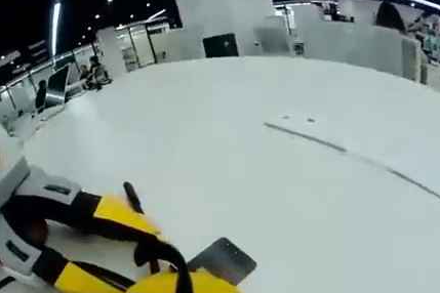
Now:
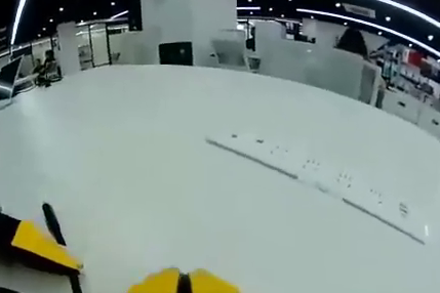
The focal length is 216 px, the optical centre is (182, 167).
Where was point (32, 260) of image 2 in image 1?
[111, 230]
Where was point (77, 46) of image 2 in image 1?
[120, 49]
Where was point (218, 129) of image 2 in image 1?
[271, 113]
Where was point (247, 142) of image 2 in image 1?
[299, 122]
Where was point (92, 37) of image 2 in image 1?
[134, 39]
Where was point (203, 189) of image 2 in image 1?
[262, 165]
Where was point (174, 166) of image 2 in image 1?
[234, 147]
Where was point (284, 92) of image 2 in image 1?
[330, 74]
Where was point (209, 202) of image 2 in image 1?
[268, 175]
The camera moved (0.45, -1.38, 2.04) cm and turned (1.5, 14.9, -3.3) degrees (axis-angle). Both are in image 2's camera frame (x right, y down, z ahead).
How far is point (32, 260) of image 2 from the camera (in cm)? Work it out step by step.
Match in image 1: (111, 230)
Lens distortion: too large to triangulate
Depth by eye ≈ 10.3 cm
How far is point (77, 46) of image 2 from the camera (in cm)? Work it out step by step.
Match in image 1: (120, 49)
Lens distortion: too large to triangulate
Depth by eye ≈ 455.7 cm
